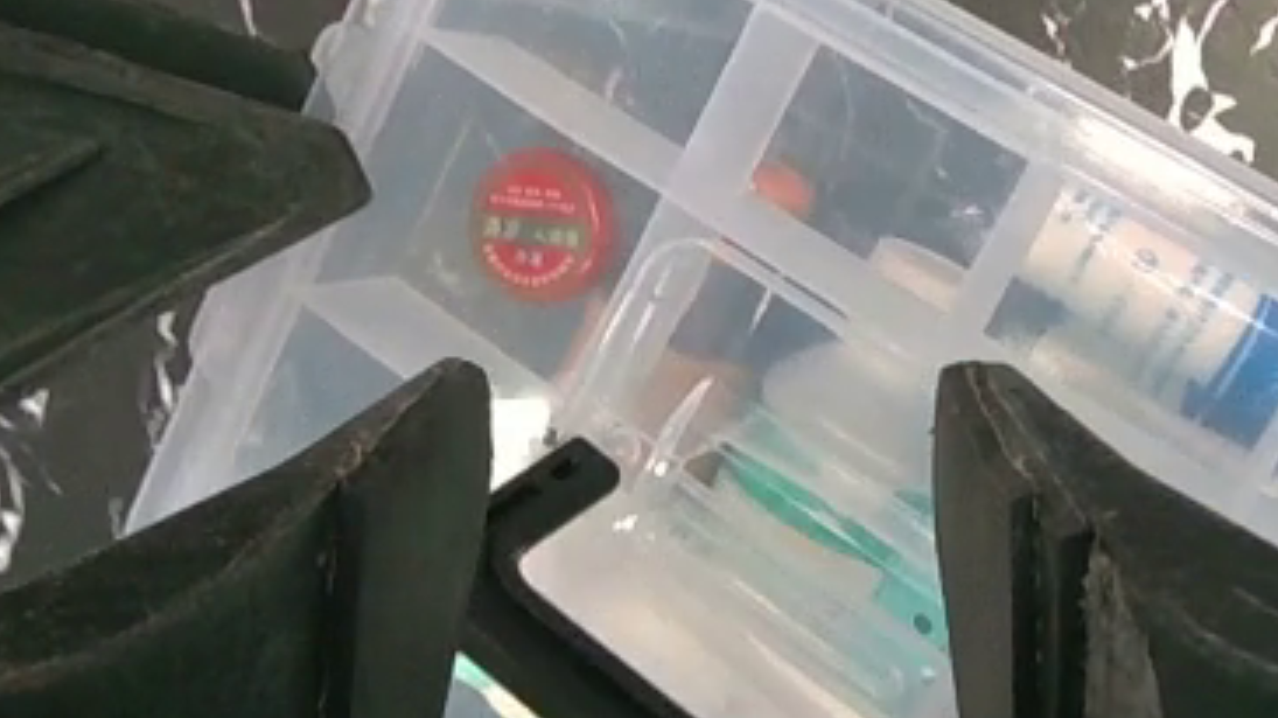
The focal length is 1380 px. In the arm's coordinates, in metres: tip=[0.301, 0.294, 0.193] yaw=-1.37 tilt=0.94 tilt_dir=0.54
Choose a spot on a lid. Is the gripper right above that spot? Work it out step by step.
Lid: pixel (716, 183)
Where the gripper would land: (841, 350)
Gap right in the picture ≈ -0.018 m
Gap up in the picture ≈ 0.023 m
Picture right, in the arm's axes = (cos(yaw), sin(yaw)) = (cos(-1.37), sin(-1.37)) = (0.199, -0.980)
Picture up, in the arm's axes = (-sin(yaw), cos(yaw)) = (0.980, 0.199)
Move = gap right × picture right + gap up × picture up = -0.018 × (0.199, -0.980) + 0.023 × (0.980, 0.199) = (0.019, 0.022) m
Goal = tip + move = (0.301, 0.294) + (0.019, 0.022) = (0.320, 0.316) m
Distance to move = √(0.019² + 0.022²) = 0.029 m
Lined up (within 0.02 m)? 0.029 ≥ 0.02, so no
